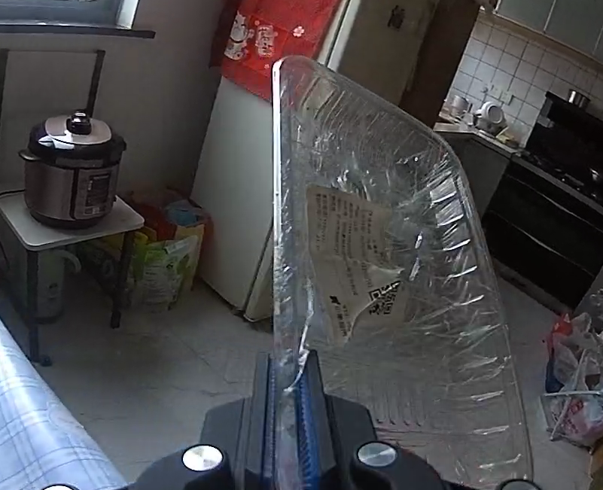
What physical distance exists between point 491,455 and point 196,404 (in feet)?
4.26

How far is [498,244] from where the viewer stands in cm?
299.3

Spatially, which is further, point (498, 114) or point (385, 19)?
point (498, 114)

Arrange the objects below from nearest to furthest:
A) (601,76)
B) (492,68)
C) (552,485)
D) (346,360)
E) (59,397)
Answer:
(346,360)
(59,397)
(552,485)
(601,76)
(492,68)

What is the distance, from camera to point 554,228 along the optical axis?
2.73 m

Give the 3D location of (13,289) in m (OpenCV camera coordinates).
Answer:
(-0.917, 0.139, 1.272)

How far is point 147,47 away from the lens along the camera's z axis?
1422 mm

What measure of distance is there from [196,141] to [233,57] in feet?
1.46

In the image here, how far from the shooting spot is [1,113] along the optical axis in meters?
1.13

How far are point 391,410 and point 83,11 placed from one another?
5.273ft

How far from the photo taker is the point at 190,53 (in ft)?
5.13

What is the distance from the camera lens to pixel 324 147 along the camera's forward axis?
0.19 meters

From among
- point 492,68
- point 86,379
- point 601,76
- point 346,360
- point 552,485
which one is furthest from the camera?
point 492,68

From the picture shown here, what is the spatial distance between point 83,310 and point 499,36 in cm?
340.1

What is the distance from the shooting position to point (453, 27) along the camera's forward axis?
5.357ft

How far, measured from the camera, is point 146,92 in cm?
152.2

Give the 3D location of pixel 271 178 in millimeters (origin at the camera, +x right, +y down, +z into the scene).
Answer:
(-99, -220, 1524)

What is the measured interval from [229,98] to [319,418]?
1.60 meters

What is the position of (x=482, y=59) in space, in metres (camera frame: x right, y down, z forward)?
(1.435, -1.462, 3.262)

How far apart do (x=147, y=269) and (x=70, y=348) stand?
1.230ft

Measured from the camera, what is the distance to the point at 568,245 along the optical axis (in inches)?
105.72

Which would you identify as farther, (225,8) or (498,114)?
(498,114)

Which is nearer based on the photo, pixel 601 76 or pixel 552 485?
pixel 552 485
